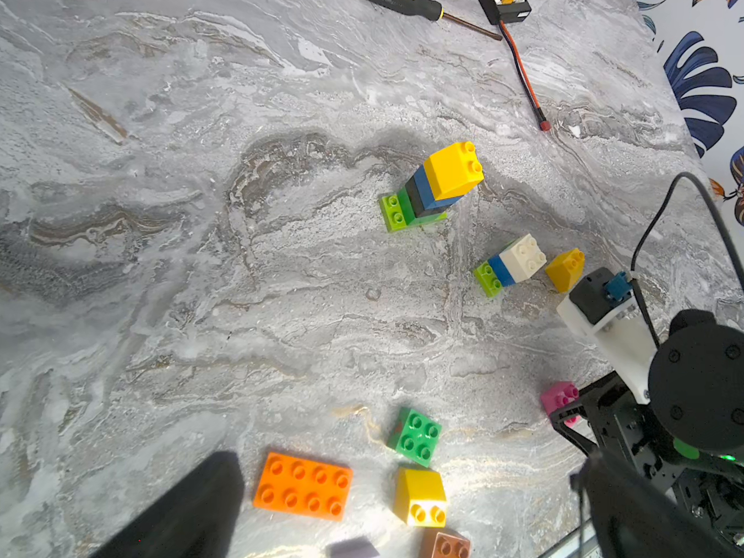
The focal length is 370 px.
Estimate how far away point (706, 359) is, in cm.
20.9
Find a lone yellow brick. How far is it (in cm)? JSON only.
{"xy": [564, 270], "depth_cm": 40.6}
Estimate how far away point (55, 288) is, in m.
0.239
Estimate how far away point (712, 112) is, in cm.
67.6
